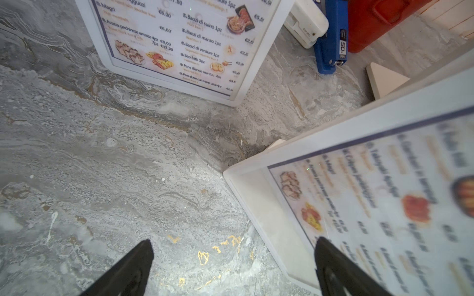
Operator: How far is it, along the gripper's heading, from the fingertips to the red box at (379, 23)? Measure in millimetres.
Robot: roughly 244 millimetres
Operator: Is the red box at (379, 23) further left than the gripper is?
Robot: no
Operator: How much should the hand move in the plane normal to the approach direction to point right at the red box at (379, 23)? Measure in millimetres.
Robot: 223 millimetres right and 137 millimetres up
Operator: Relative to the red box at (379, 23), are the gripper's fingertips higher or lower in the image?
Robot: lower
